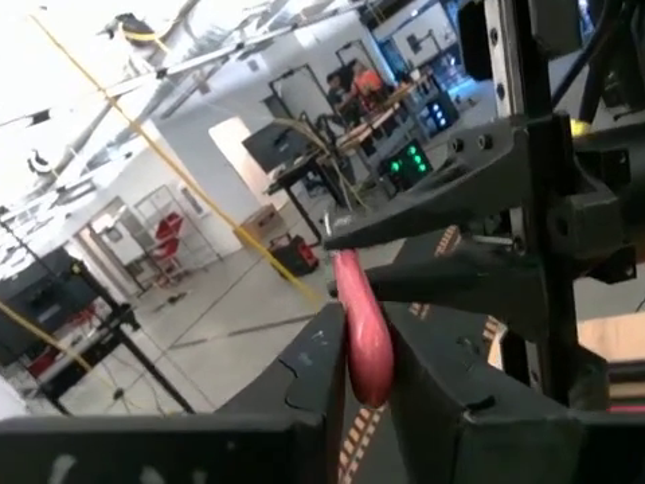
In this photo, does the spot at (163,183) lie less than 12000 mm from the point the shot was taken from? Yes.
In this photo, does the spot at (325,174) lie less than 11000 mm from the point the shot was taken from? Yes.
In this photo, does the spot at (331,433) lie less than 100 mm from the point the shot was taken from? Yes.
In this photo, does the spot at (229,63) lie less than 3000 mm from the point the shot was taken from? No.
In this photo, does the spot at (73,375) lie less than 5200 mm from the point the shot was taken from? Yes.
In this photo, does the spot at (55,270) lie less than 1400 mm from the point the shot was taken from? No.
